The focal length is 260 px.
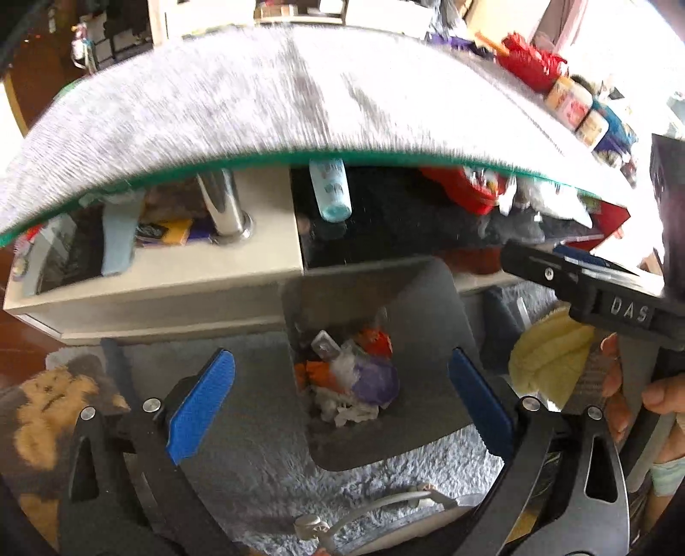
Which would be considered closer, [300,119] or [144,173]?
[144,173]

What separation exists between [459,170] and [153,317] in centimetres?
51.2

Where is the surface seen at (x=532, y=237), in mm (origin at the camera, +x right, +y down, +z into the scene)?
(364, -74, 410)

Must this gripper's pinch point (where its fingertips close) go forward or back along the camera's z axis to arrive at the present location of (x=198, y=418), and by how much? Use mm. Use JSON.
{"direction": "back", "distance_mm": 57}

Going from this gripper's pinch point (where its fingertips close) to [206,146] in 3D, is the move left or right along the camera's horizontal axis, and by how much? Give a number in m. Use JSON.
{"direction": "left", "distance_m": 0.074}

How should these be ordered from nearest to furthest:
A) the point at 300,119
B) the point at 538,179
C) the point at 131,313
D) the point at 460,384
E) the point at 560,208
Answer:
the point at 460,384
the point at 300,119
the point at 538,179
the point at 131,313
the point at 560,208

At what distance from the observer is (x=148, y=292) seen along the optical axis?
0.793 feet

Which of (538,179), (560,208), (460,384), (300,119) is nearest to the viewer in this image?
(460,384)

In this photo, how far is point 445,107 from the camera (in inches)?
7.24

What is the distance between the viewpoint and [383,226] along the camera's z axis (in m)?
0.34

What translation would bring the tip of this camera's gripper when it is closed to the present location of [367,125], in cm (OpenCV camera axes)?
(1.5, -12.7, 1.3)

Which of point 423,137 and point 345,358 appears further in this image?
point 345,358

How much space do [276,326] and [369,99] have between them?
379mm

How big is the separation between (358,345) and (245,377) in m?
0.21

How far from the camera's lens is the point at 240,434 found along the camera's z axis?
14.49 inches

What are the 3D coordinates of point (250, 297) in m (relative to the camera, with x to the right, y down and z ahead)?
(-0.116, 0.028, 0.316)

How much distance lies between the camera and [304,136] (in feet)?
0.42

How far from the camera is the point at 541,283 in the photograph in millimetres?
109

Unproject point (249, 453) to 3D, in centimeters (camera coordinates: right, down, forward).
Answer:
(-16.0, 30.5, 35.5)

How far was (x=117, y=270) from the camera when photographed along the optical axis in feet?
0.73

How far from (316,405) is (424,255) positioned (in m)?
0.28

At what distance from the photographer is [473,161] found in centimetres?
15.4

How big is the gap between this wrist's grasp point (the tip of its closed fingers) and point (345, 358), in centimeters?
31.4

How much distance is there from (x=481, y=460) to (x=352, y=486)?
278mm

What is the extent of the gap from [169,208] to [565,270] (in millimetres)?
376

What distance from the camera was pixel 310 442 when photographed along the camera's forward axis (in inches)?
7.77
